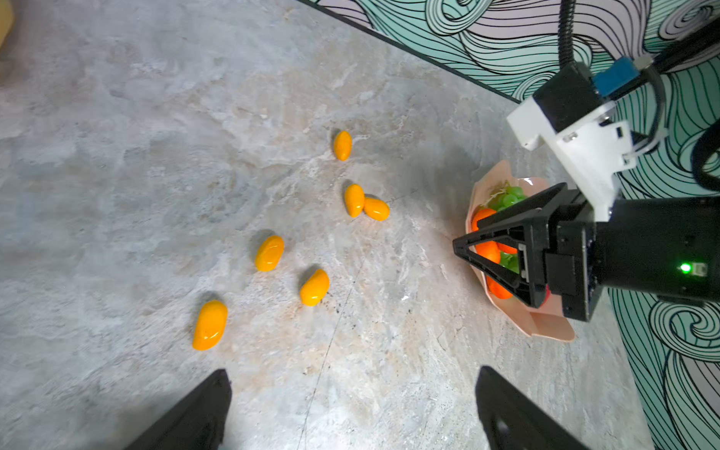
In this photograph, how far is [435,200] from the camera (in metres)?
0.409

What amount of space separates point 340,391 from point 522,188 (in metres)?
0.397

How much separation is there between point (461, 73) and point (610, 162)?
0.500 m

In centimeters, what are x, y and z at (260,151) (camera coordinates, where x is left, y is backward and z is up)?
(11.8, -30.3, 8.1)

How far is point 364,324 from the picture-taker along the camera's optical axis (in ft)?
0.985

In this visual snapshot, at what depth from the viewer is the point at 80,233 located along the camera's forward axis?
212mm

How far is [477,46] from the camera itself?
53.2 centimetres

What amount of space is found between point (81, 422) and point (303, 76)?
398 millimetres

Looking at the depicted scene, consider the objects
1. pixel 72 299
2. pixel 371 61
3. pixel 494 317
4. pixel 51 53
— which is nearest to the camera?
pixel 72 299

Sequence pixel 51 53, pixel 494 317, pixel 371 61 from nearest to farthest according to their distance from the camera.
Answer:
pixel 51 53, pixel 494 317, pixel 371 61

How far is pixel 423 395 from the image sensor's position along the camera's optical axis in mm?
307

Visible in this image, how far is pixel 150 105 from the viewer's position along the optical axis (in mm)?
265

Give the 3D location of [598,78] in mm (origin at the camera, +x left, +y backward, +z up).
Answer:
(-143, -160, 82)

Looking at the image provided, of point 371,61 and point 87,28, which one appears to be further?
point 371,61

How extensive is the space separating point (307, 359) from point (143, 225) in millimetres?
198

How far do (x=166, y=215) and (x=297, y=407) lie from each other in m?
0.215

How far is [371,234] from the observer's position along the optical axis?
1.113 feet

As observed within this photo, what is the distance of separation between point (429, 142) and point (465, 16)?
240 millimetres

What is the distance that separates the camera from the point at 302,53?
14.66 inches

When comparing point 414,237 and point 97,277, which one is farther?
point 414,237

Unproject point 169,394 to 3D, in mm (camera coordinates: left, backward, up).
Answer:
(159, -208, -132)

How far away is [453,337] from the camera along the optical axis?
1.149 feet
